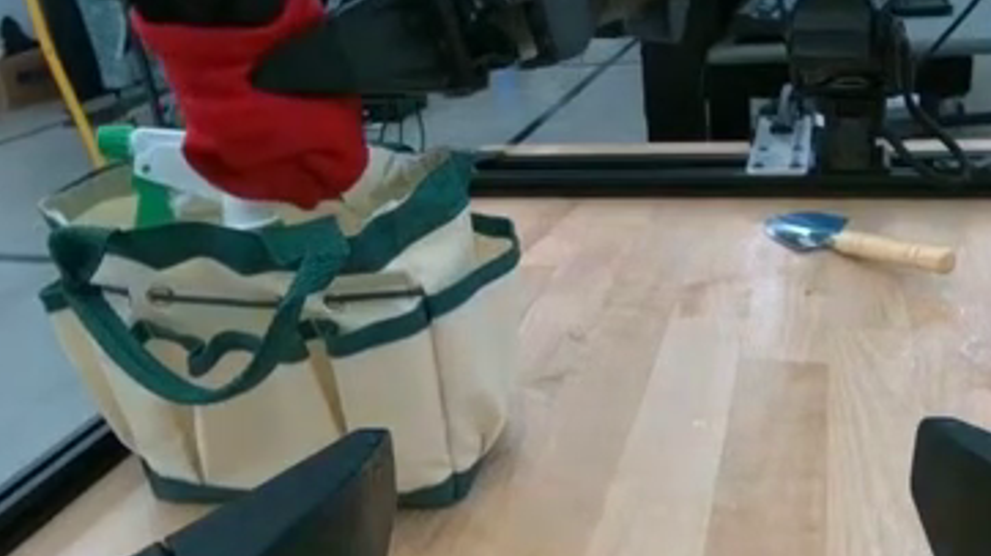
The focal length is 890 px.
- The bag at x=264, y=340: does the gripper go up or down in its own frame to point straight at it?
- Down.
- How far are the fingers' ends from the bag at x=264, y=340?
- 23.5 centimetres.
